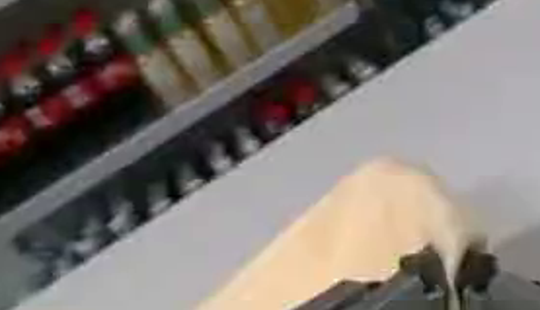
depth at the point at [0, 80] ... 1.3 m
the point at [258, 190] range from camera ... 0.5 m
the point at [482, 80]-the point at [110, 213] closer to camera ... the point at [482, 80]
real distance the point at [0, 80] to the point at [258, 190] ... 1.0 m
proximity winner the point at [525, 252] vs the point at [381, 30] ... the point at [525, 252]
camera range to the point at [258, 71] ... 1.3 m
direct distance the point at [482, 80]–the point at [110, 213] ... 1.2 m
